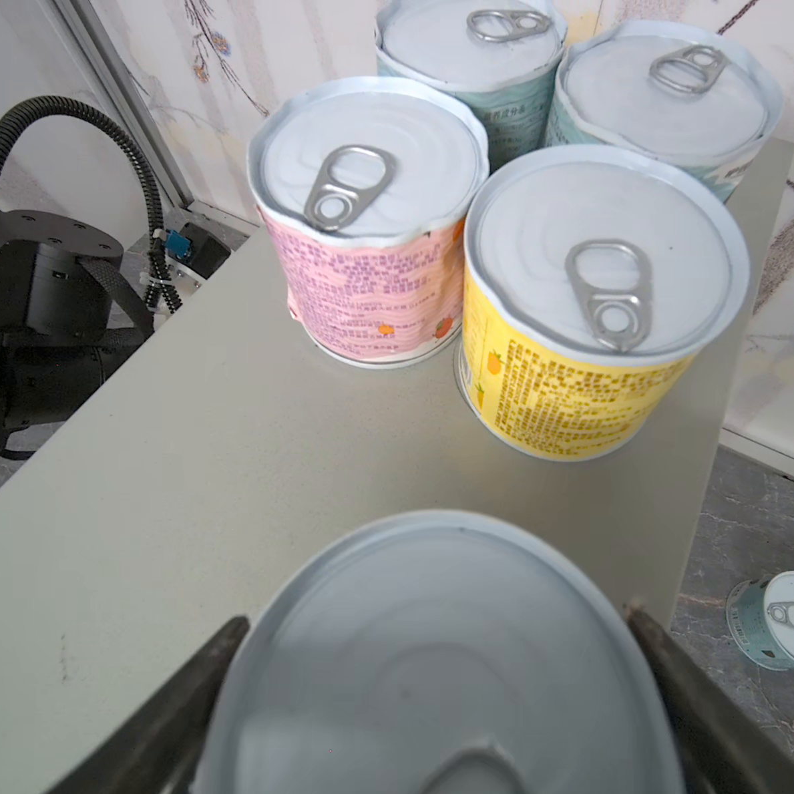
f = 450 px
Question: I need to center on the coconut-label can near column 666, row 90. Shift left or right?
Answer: right

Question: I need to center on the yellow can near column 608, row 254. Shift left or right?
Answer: right

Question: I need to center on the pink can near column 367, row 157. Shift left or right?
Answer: left

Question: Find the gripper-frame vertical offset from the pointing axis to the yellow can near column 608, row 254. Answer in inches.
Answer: up 2.4 inches

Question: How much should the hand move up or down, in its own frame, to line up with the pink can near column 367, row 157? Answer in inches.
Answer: up 3.3 inches

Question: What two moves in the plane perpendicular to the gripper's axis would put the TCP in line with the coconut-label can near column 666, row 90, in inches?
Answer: right 3.2 inches, up 4.0 inches

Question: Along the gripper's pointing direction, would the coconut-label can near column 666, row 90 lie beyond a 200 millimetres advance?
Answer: no

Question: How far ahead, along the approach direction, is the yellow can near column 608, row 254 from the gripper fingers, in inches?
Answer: 2.5 inches

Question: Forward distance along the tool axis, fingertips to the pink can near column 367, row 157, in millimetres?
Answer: 95 millimetres

